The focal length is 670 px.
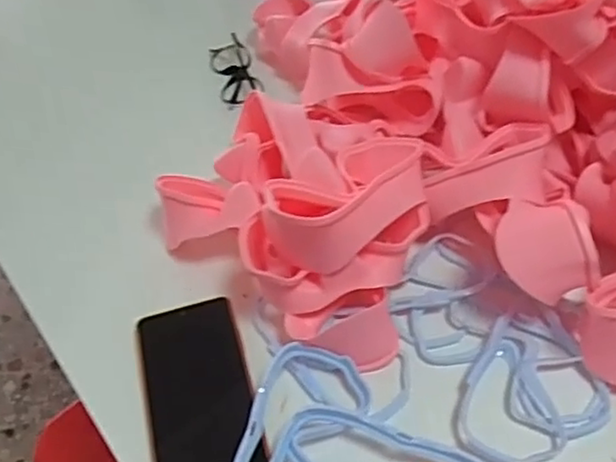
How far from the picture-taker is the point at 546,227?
18.24 inches

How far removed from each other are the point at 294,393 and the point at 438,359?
0.111 m

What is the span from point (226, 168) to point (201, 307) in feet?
0.484

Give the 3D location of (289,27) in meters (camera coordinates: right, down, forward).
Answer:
(-0.021, -0.231, 0.761)

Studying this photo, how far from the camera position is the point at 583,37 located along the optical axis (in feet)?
1.691

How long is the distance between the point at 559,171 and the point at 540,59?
0.128 meters

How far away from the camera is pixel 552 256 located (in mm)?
459

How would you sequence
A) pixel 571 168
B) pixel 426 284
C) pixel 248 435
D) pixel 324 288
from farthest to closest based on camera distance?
pixel 571 168 → pixel 426 284 → pixel 324 288 → pixel 248 435

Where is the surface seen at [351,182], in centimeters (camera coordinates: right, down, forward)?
(3.3, -3.7, 50.7)

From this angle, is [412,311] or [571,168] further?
[571,168]

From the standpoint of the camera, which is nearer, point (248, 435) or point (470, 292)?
point (248, 435)

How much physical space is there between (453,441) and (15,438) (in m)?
1.177

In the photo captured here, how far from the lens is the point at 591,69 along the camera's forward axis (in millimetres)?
552

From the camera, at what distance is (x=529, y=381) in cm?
47.1

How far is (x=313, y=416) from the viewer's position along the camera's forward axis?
1.469 feet

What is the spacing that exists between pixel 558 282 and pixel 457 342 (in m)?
0.091

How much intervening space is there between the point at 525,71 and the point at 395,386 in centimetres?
27.1

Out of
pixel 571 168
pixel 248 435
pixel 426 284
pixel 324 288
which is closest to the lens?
pixel 248 435

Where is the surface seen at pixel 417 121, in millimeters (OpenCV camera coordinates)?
(102, -102, 621)

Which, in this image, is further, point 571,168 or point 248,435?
point 571,168

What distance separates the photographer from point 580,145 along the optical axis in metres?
0.608

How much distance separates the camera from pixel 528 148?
1.724 ft

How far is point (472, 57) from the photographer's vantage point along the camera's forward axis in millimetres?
592
